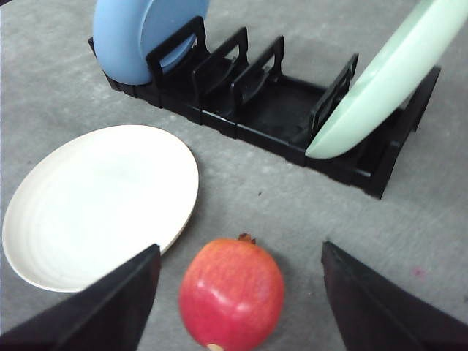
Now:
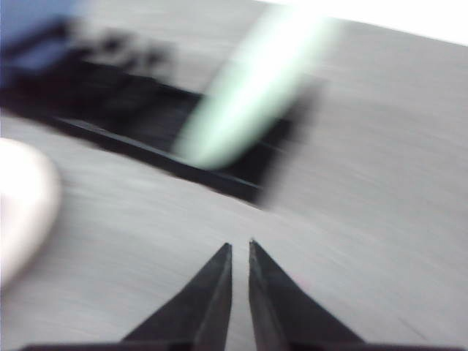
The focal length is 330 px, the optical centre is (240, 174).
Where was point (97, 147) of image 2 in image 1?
[221, 134]
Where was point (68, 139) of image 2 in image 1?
[197, 126]
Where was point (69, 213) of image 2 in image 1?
[205, 192]
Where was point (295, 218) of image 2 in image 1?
[411, 208]
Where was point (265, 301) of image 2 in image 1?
on the gripper
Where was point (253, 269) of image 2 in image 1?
on the gripper
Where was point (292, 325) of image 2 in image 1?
on the gripper
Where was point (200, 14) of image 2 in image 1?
out of view
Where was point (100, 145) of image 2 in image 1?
[225, 132]
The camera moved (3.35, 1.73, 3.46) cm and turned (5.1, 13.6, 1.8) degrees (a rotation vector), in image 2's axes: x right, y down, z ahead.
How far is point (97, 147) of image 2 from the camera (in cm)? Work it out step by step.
Same point in image 1: (221, 134)
Lens distortion: small
With the camera's turn undone = (221, 134) rotated by (-5.1, -13.6, -1.8) degrees = (139, 165)
Disparity in x = 139 − 97 = 42 px
Pixels from centre = 139 − 240 = -101 px
Depth = (focal length × move right − pixels from centre × move ahead) ÷ disparity = (330 × 3.35 − (-101) × 3.46) ÷ 42 = (1105.5 − (-349.46)) ÷ 42 = 1454.96 ÷ 42 = 34.6 cm
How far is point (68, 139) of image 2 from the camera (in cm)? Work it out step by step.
Same point in image 1: (197, 126)
Lens distortion: small
With the camera's turn undone = (197, 126) rotated by (-5.1, -13.6, -1.8) degrees = (113, 156)
Disparity in x = 113 − 68 = 45 px
Pixels from centre = 113 − 240 = -127 px
Depth = (focal length × move right − pixels from centre × move ahead) ÷ disparity = (330 × 3.35 − (-127) × 3.46) ÷ 45 = (1105.5 − (-439.42)) ÷ 45 = 1544.92 ÷ 45 = 34.3 cm
